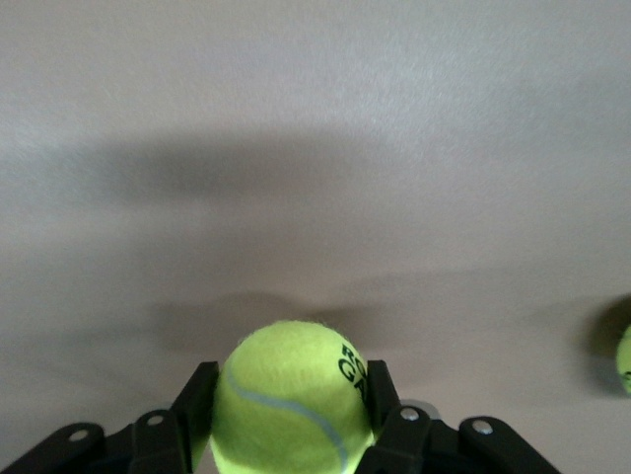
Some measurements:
**Along the viewing direction, how far away is pixel (409, 70)?**
Close to 16.9 cm.

**does pixel (178, 71) sit closer to the lens than pixel (76, 394) does
Yes or no?**
yes

**From this vantage point, how far off is pixel (277, 240)?**
Close to 18.9 cm.

**i need the depth for pixel (92, 96)**
Approximately 17.0 cm.

**Along the viewing direction, how far away is pixel (74, 15)?**
Estimated at 16.1 cm.

